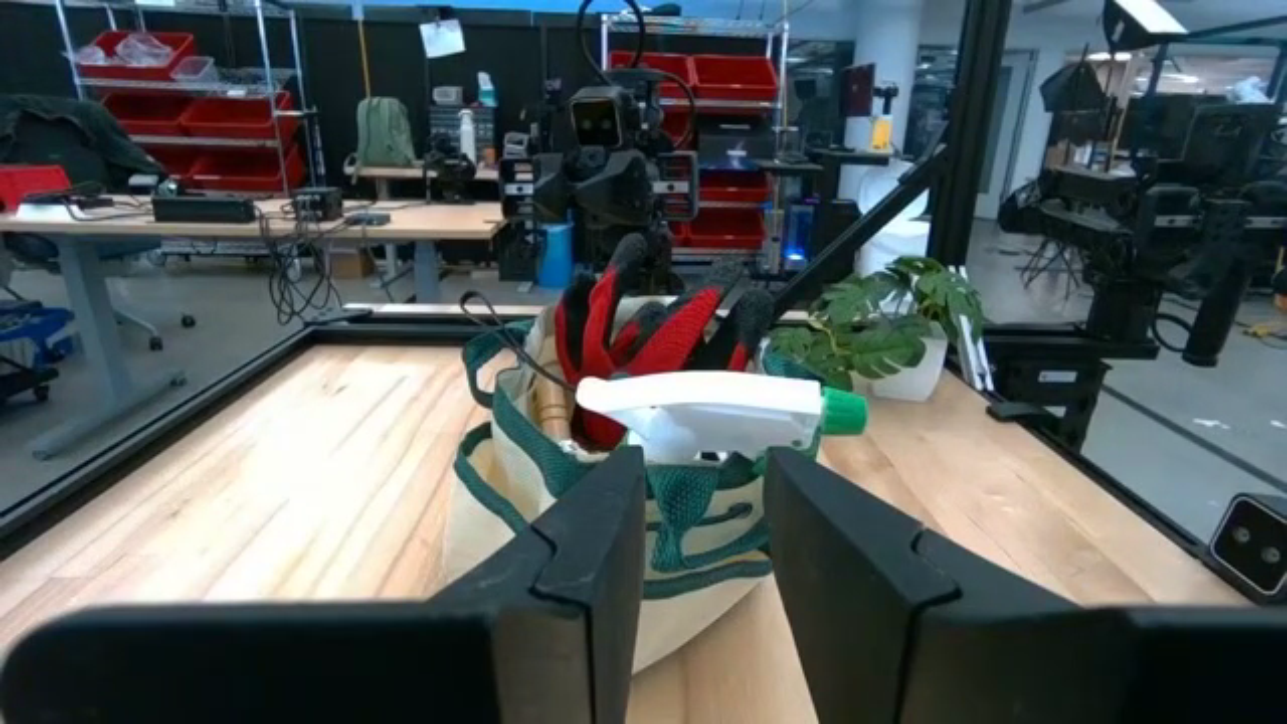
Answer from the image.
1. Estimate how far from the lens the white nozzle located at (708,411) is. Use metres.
0.206
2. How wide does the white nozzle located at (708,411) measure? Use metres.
0.026
